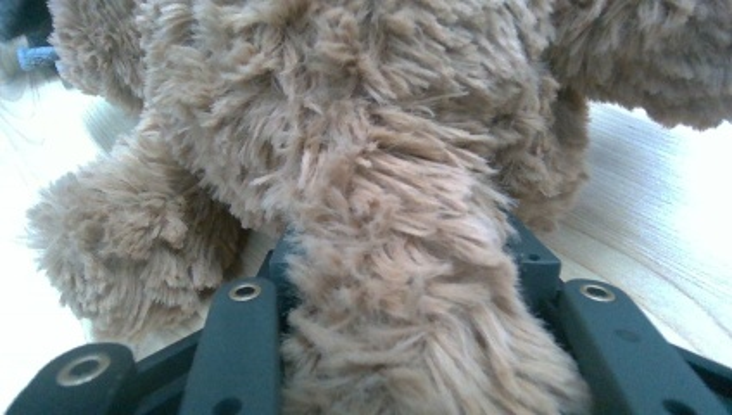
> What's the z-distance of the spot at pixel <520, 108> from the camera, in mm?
84 mm
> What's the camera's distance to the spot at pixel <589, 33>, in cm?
9.2 cm
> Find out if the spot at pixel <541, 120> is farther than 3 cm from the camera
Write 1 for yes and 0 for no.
1
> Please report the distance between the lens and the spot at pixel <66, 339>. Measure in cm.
13.4 cm
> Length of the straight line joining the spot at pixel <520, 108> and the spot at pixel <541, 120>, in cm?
0.6 cm
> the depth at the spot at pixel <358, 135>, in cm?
7.5 cm
